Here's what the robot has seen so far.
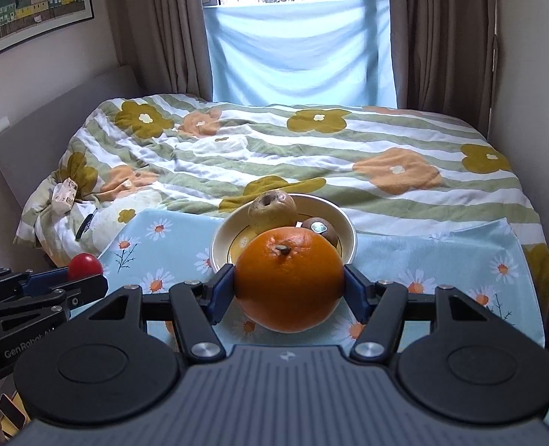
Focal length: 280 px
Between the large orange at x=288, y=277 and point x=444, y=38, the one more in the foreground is the large orange at x=288, y=277.
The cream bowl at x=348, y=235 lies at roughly 375 millimetres from the camera.
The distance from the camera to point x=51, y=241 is 825 millimetres.
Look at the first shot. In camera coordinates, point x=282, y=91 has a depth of 1555 millimetres.
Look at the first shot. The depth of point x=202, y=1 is 1248 millimetres.
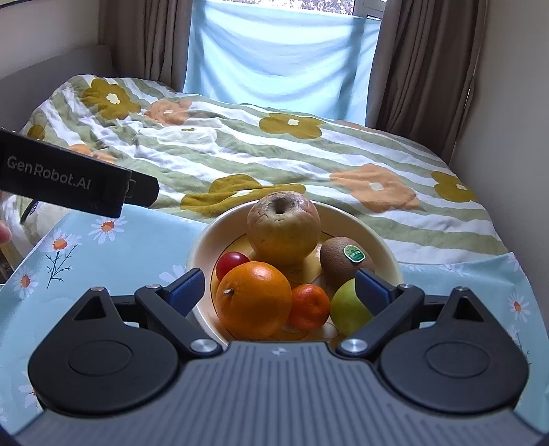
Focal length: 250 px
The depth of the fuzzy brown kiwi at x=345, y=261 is 225 millimetres.
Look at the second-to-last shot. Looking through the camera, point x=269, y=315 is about 120 millimetres away.
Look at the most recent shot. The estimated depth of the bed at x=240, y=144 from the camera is 875 millimetres.
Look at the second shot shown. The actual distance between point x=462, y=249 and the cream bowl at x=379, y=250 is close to 482 millimetres.
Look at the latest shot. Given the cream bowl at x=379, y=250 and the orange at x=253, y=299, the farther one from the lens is the cream bowl.
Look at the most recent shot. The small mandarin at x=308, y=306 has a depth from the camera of 192 millimetres.
